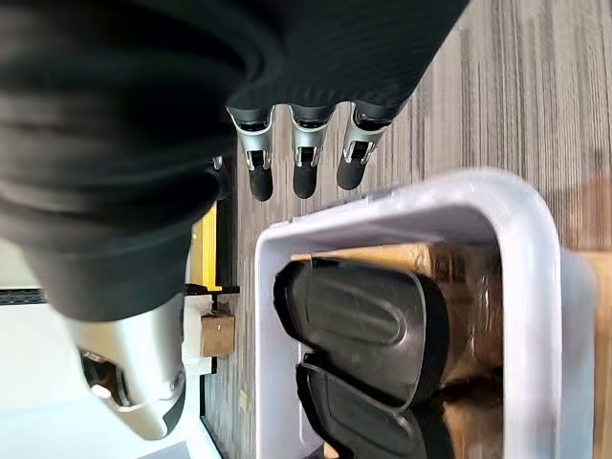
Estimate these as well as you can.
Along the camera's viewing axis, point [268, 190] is 186 millimetres out.
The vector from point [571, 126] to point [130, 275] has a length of 796 millimetres.
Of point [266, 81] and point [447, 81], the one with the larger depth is point [447, 81].
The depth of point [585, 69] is 550 millimetres.
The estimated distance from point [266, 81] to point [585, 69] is 786 millimetres.
